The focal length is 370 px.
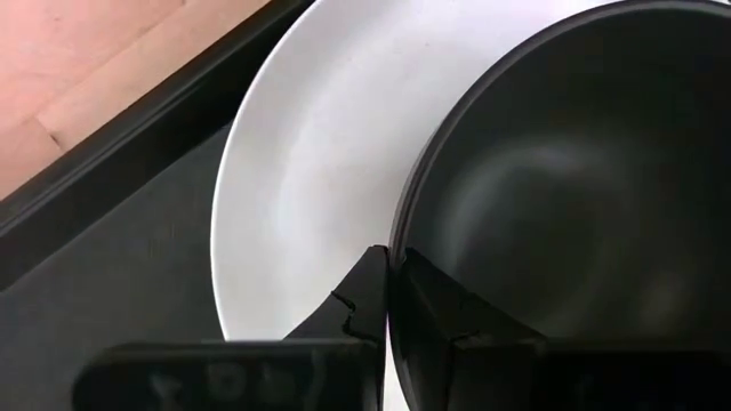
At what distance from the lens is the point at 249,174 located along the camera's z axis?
14.2 centimetres

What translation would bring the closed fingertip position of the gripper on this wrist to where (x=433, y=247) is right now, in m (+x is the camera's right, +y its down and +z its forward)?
(0.013, -0.005, 0.017)

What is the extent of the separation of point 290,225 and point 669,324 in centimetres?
14.5

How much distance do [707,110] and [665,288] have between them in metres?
0.062

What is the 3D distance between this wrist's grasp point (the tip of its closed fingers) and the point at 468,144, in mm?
46

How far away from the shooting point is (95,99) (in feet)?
0.516

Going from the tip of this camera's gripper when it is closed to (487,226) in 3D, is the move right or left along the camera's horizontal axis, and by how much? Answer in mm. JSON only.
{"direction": "right", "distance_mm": 33}

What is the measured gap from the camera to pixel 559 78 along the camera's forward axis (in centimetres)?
11.1

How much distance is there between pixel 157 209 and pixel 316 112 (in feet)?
0.268

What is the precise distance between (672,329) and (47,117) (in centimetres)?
25.7

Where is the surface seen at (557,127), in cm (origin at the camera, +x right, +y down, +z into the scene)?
(6.6, -2.7, 12.6)

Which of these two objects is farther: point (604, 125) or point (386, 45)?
point (386, 45)

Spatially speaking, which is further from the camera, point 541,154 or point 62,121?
point 62,121

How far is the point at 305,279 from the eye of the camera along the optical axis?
0.521 feet

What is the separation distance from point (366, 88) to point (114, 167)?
0.105 m

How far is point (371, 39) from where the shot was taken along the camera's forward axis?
0.148 meters

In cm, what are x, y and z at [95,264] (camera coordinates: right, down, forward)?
(-11.7, 2.5, 16.0)

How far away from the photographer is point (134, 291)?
162 millimetres

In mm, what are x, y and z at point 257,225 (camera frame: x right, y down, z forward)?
(-43, 8, 148)

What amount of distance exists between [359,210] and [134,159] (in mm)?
93

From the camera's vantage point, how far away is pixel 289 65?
0.139 metres

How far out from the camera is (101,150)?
13.9 centimetres

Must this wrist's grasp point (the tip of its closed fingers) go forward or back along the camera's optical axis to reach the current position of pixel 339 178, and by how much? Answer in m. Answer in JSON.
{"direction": "forward", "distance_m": 0.050}

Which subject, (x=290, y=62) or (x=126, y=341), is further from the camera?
(x=126, y=341)

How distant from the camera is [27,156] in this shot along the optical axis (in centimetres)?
15.6
